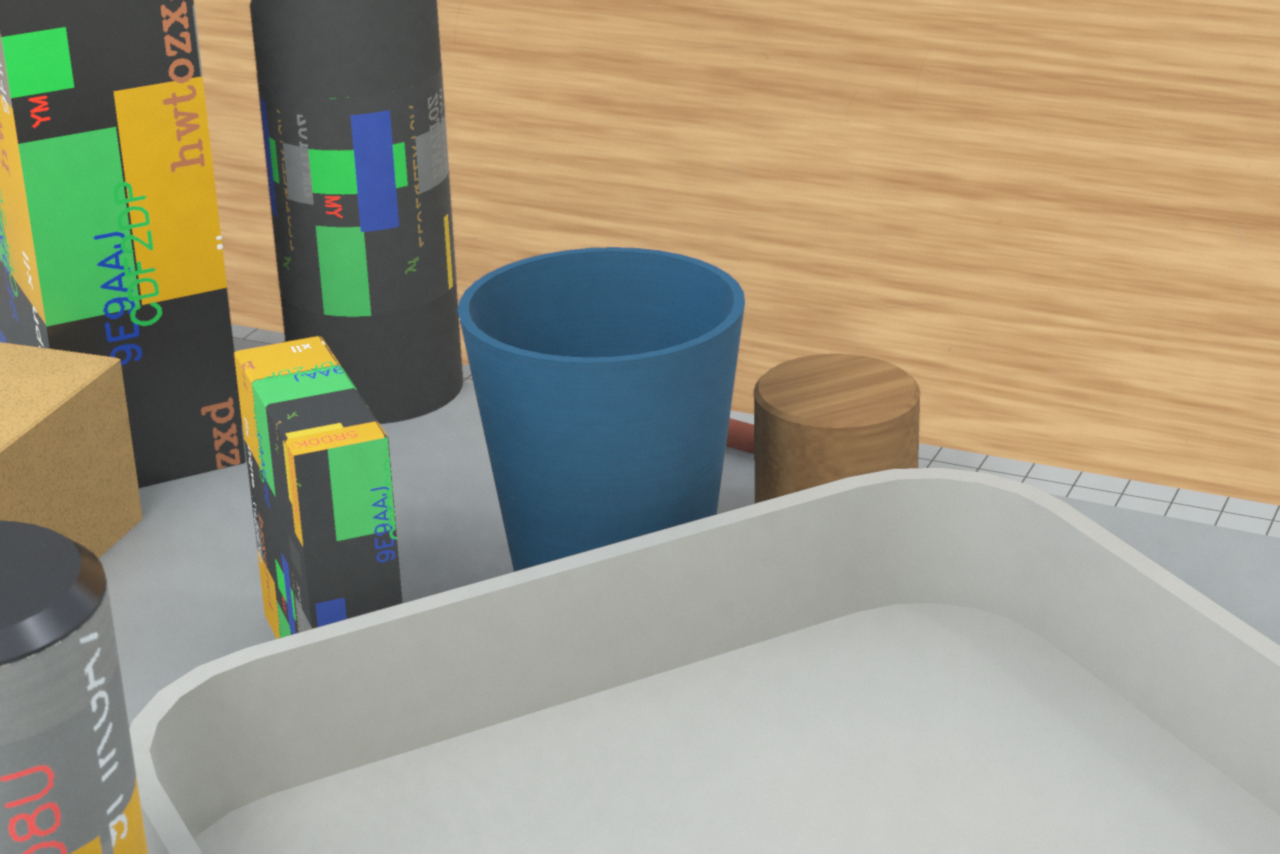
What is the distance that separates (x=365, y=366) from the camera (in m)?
0.781

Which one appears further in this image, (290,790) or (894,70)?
(894,70)

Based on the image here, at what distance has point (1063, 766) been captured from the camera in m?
0.597

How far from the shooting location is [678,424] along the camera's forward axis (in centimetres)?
63.4

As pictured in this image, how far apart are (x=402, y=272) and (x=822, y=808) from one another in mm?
267

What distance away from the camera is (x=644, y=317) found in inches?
27.10

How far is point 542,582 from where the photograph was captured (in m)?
0.611

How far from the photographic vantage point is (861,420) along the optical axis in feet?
2.210

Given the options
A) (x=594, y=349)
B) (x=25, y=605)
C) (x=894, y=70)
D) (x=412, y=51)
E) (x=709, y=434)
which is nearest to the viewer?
(x=25, y=605)

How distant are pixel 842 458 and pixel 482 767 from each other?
14.6cm

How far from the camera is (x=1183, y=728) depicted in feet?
1.980

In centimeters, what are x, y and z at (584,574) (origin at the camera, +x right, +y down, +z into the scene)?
(-1.5, 3.9, 61.7)

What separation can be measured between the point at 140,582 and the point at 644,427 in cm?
17.3

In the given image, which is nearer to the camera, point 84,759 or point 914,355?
point 84,759

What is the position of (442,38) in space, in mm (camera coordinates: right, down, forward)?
(-101, -198, 1200)

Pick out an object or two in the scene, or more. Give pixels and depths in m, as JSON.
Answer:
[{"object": "box", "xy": [316, 488], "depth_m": 0.593}]

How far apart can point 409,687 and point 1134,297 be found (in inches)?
23.19

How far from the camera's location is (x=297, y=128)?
74.8cm
